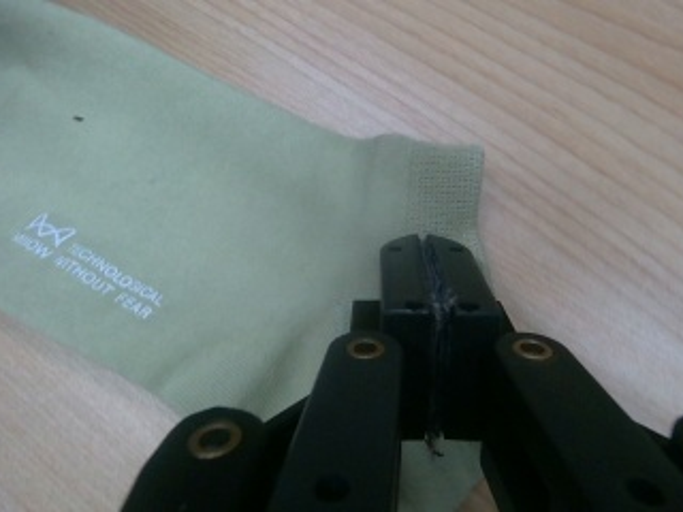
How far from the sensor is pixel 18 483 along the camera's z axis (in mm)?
106

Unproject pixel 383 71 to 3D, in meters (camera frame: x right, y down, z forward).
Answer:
(0.012, -0.054, 0.134)

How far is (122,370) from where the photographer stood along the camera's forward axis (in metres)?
0.110

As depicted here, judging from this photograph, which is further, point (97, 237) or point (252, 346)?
point (97, 237)

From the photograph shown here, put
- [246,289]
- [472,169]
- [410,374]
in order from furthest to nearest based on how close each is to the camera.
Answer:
[472,169] → [246,289] → [410,374]

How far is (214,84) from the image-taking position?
0.436ft

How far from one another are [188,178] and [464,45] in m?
0.088

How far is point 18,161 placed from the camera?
12.8cm

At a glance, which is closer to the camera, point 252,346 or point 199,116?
point 252,346

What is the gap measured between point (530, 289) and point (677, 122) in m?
0.068

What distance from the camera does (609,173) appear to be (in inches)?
4.74

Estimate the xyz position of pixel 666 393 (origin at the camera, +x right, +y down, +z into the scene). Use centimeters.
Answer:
(7.6, 3.2, 10.3)

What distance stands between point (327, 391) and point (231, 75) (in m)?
0.106

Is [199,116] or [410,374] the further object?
[199,116]

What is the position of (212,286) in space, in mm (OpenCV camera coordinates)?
(-29, 7, 106)

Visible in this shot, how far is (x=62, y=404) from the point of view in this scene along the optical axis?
0.110 m

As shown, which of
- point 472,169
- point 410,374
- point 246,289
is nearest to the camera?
point 410,374

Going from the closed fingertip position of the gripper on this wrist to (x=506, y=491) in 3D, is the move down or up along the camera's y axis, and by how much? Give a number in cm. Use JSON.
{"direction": "down", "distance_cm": 2.9}

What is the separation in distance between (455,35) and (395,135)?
4.0cm

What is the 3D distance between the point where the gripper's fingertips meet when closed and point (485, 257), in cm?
2.1

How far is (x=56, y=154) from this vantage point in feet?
0.418

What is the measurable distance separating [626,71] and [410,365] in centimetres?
11.6

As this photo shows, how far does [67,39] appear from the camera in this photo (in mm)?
136

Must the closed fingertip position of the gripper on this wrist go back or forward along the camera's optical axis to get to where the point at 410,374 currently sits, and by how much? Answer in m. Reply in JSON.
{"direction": "back", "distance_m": 0.035}

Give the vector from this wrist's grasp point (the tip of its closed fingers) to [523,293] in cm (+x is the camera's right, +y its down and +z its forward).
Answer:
(2.8, 0.3, 0.0)

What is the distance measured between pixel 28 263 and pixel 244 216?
0.174 feet

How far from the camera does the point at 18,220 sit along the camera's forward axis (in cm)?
12.2
